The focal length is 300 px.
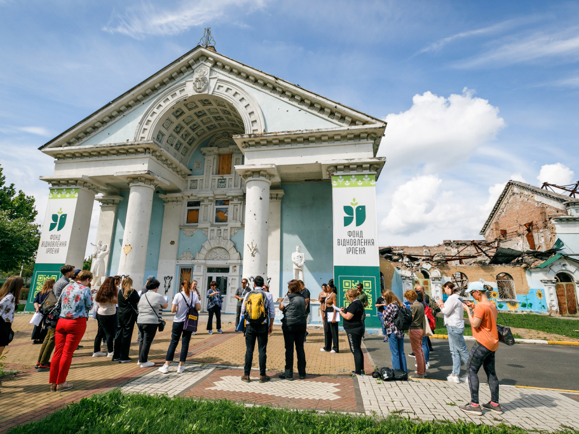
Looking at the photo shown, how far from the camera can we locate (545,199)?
28957mm

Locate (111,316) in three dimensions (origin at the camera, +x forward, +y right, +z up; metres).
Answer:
(6.96, -4.29, -2.38)

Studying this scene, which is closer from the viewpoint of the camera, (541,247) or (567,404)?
(567,404)

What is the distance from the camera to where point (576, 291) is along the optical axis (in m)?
22.2

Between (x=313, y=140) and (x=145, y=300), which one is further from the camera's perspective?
(x=313, y=140)

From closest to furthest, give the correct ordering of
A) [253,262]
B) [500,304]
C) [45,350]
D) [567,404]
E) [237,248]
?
[567,404] → [45,350] → [253,262] → [237,248] → [500,304]

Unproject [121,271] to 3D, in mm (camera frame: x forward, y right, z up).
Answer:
(15509, -9010, -2886)

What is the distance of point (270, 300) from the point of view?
667 centimetres

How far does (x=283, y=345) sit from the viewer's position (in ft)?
31.5

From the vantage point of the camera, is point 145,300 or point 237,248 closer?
point 145,300

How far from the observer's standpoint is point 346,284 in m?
13.7

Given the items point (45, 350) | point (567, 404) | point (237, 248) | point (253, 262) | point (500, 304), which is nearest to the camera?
point (567, 404)

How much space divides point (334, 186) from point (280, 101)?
587 centimetres

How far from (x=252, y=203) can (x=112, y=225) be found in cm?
1098

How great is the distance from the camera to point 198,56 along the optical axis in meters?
18.0

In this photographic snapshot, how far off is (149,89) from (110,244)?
1027cm

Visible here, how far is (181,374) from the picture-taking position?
20.1ft

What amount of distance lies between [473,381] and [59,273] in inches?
759

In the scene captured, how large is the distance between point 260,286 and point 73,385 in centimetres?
392

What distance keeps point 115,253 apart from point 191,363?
15.1m

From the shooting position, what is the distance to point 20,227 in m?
22.0

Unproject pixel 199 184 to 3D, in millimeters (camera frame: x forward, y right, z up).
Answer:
(20101, -6177, 2232)

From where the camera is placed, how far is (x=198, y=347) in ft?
29.0
